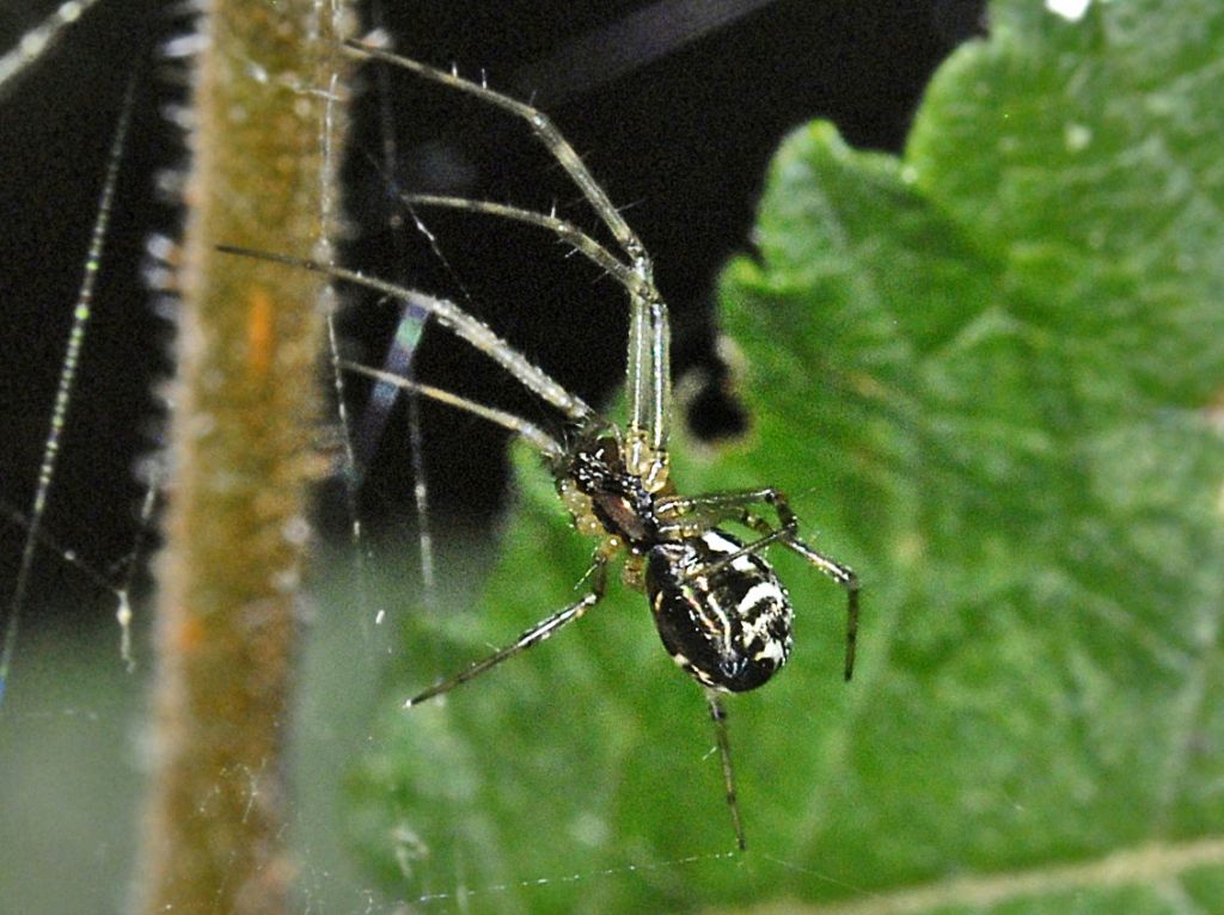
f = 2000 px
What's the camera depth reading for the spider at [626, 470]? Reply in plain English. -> From the viewpoint of this photo, the spider at [626, 470] is 0.033 meters away.
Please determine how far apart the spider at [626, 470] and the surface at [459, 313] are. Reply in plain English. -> Measured in 3D, the distance from the spider at [626, 470] to the surface at [459, 313] is 0.004 meters.
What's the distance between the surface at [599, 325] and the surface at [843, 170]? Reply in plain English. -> The surface at [599, 325] and the surface at [843, 170] sit about 0.005 meters from each other.
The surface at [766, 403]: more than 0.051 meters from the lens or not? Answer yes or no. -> no
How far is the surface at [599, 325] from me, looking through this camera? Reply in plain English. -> Seen from the camera, the surface at [599, 325] lies at a depth of 0.033 meters.
